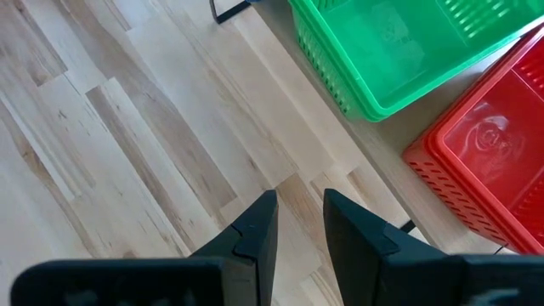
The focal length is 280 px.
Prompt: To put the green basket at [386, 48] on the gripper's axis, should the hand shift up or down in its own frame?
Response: In the end effector's frame, the vertical direction toward the green basket at [386, 48] is up.

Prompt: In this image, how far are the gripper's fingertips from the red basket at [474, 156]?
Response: The gap from the gripper tips to the red basket at [474, 156] is around 199mm.

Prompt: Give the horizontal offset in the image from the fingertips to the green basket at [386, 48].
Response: The left/right displacement of the green basket at [386, 48] relative to the tool tip is 88mm to the right.

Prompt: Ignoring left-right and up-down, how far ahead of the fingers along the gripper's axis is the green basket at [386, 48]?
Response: The green basket at [386, 48] lies ahead of the gripper tips, along the gripper axis, by 170mm.

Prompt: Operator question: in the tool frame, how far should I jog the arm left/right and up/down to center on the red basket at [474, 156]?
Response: The sideways and vertical offset from the gripper's axis to the red basket at [474, 156] is 156mm to the right and 27mm down.

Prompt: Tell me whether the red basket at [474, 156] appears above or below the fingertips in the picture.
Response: The red basket at [474, 156] appears above the fingertips in the picture.

